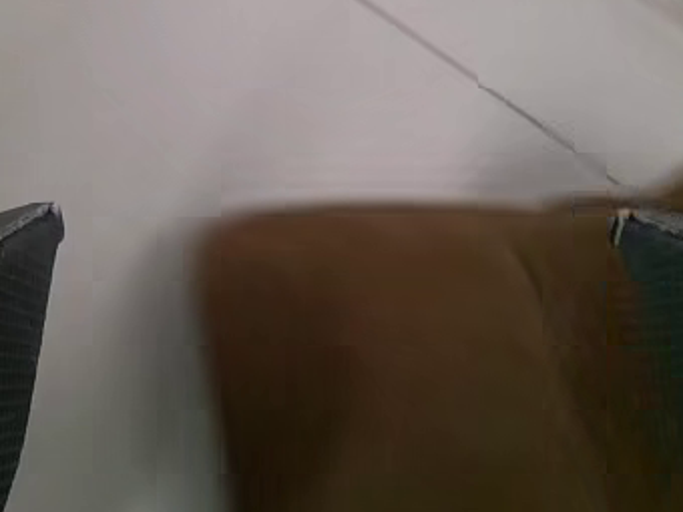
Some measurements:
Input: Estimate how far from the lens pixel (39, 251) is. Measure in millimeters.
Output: About 90 mm.
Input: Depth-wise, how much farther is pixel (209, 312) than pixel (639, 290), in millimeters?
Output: About 43 mm.
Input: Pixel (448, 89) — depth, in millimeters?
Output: About 301 mm.
